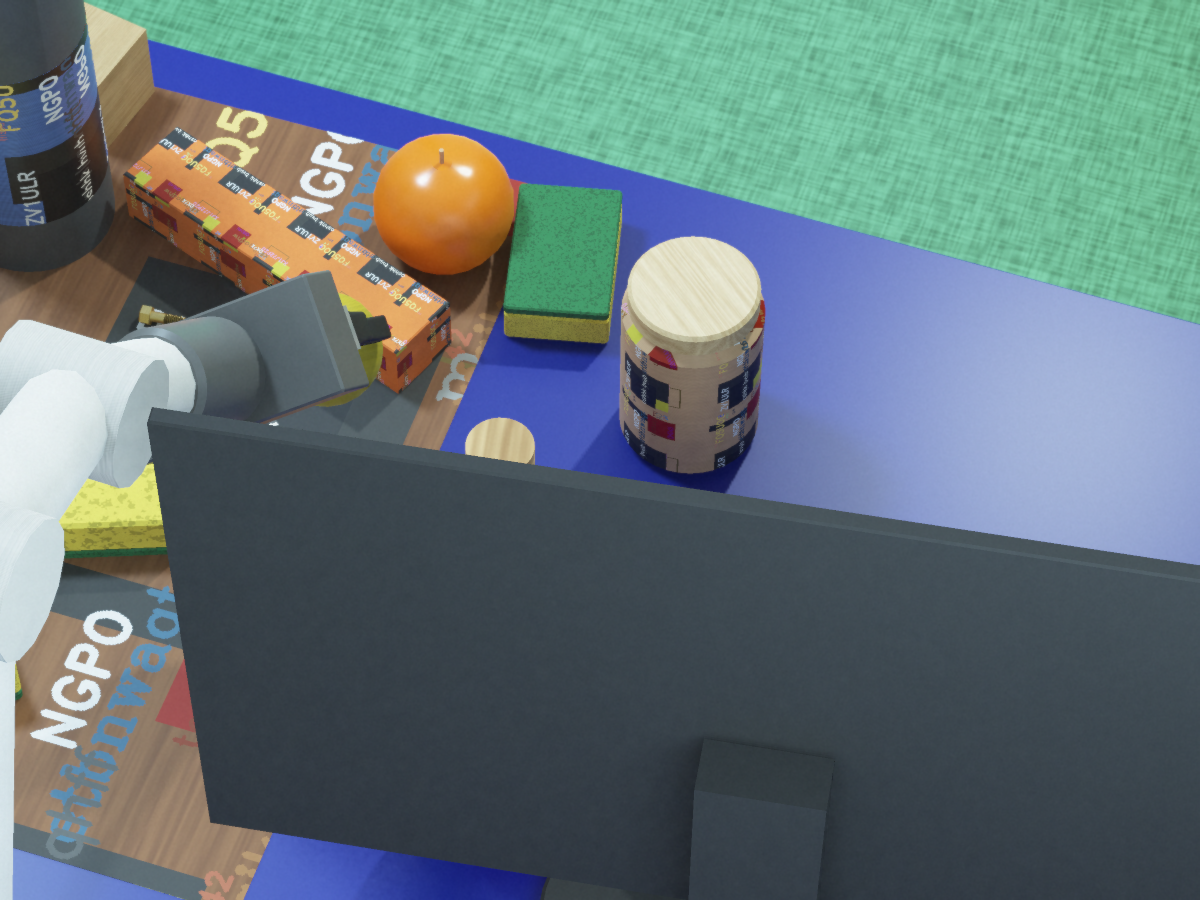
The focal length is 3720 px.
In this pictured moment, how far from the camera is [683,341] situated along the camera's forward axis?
187.2 cm

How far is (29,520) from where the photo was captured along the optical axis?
1.407 metres

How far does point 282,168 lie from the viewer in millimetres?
2087

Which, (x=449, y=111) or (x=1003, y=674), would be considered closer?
(x=1003, y=674)

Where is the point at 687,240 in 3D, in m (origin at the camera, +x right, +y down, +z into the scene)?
(0.045, -0.107, 1.907)

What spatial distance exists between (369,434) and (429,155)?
0.508 ft

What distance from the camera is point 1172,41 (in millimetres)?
3302

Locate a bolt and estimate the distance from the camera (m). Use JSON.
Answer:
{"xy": [155, 316], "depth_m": 2.017}

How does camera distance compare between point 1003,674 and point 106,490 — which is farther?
point 106,490

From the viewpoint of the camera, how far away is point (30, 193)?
1.989 metres

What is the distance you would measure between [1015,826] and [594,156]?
1719mm

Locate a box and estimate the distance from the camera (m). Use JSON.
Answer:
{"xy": [279, 245], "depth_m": 2.008}

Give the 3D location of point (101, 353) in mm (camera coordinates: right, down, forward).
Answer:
(-211, -41, 1577)

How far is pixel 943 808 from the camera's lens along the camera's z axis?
1561mm

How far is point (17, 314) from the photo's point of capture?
6.647ft

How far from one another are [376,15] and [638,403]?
144.8cm

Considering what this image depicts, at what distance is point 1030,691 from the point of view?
1.476 meters

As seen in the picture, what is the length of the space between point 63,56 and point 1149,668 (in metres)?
0.743

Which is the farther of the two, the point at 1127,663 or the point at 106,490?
the point at 106,490
